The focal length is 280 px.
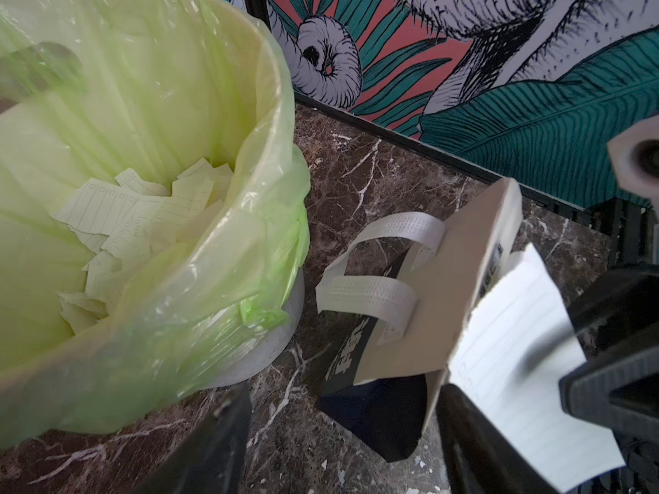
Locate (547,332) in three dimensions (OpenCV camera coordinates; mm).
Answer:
(106, 39, 131)

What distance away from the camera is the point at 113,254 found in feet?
1.02

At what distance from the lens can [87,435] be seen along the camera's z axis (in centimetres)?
34.7

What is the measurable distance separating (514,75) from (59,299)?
0.62 m

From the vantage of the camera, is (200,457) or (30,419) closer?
(200,457)

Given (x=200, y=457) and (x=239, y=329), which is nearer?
(x=200, y=457)

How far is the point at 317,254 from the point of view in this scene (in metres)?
0.44

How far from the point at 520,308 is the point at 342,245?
321mm

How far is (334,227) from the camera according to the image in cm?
45.7

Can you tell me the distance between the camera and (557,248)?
16.62 inches

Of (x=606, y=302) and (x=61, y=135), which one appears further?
(x=61, y=135)

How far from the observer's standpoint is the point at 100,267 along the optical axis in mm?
304

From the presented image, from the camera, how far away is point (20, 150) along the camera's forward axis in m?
0.24

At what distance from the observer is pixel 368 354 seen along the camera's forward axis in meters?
0.19

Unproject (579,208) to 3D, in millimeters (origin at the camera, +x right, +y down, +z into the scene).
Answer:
(474, -68, 504)

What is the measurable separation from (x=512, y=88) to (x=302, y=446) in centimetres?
55.7

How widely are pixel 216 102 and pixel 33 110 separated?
0.471ft
